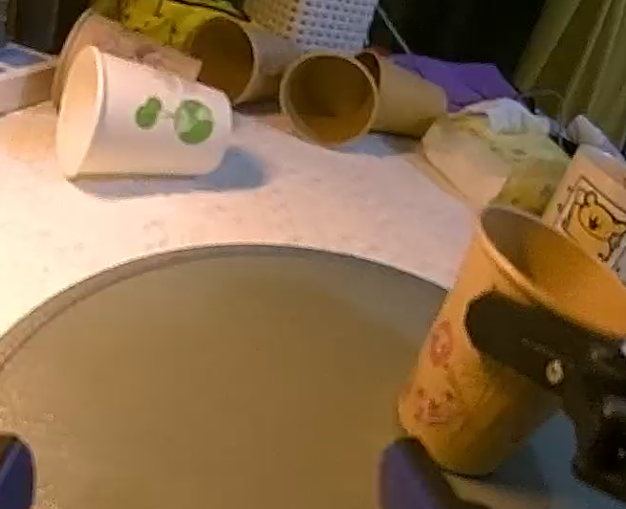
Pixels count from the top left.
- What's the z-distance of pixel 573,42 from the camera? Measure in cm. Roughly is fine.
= 106
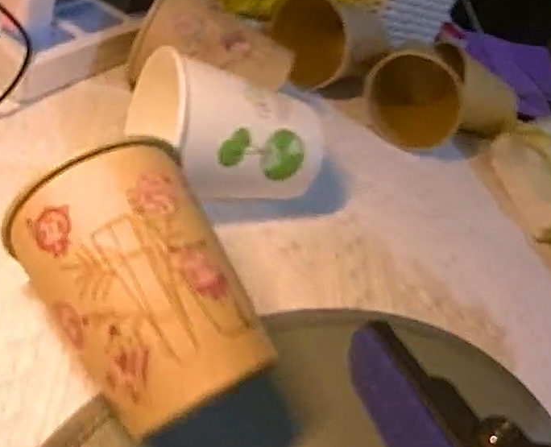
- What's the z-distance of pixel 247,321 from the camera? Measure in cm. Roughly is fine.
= 15
